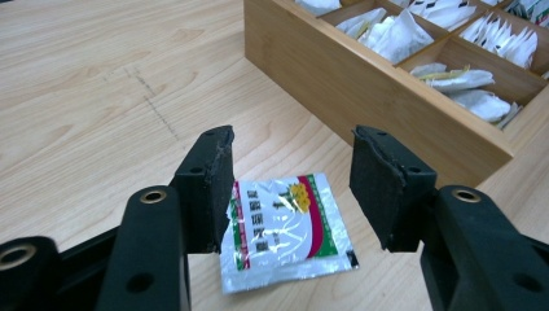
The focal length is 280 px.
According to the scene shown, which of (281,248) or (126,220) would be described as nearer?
(126,220)

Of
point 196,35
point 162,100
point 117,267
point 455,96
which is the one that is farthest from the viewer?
point 196,35

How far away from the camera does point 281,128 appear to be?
0.778ft

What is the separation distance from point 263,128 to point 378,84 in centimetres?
9.8

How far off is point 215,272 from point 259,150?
0.10 meters

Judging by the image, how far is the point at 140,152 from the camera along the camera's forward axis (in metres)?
0.21

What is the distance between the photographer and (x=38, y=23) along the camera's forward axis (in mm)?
309

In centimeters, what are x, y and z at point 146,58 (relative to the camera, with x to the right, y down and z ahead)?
(-12.9, -9.8, 28.3)

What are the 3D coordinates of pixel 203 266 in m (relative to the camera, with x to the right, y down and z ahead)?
(-0.043, 0.067, 0.169)

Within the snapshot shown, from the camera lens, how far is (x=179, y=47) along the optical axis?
298mm

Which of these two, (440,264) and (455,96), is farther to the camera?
(455,96)

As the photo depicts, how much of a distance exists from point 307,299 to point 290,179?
0.08 m

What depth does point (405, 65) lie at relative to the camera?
18.2cm

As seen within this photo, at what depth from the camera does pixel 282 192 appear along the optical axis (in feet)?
0.62

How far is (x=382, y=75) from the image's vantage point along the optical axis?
0.17m

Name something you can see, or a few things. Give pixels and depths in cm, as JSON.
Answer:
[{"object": "tea sachet", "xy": [284, 231], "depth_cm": 17.5}]

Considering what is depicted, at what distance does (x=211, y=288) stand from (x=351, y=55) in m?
0.17

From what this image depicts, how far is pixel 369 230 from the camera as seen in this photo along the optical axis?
18.8 cm
